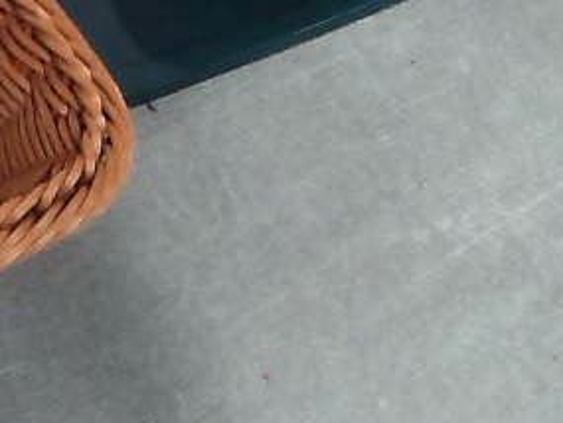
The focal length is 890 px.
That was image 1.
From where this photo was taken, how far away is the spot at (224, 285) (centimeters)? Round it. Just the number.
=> 33
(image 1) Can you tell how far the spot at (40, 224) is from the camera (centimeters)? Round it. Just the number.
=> 26
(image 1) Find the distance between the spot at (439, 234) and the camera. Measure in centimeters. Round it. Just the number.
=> 37
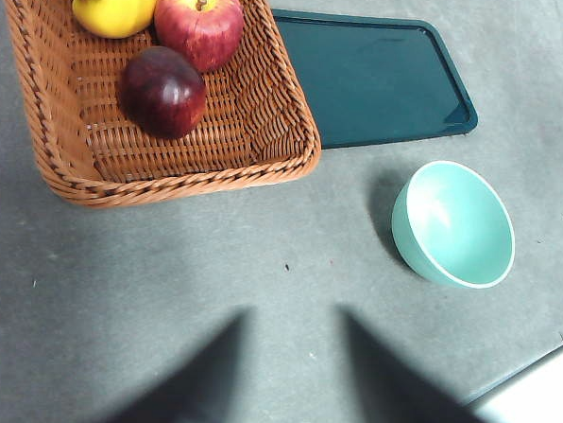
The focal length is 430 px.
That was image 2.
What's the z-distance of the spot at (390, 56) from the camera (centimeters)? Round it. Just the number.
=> 51
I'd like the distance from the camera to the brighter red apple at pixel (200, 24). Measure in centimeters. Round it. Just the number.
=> 33
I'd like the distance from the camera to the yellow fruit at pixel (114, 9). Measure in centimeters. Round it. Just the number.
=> 31
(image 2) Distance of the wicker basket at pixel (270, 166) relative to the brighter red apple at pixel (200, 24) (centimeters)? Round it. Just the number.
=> 12
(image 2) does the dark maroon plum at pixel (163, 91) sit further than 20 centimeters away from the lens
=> yes
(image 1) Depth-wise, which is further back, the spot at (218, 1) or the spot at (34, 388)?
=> spot at (218, 1)
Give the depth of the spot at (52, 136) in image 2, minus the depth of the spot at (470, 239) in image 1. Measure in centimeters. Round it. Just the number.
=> -11
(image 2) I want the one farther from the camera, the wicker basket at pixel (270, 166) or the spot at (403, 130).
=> spot at (403, 130)
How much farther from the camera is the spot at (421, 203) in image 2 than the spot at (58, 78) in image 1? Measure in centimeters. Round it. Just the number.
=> 16
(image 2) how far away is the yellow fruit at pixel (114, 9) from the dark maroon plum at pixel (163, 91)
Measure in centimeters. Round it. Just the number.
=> 7
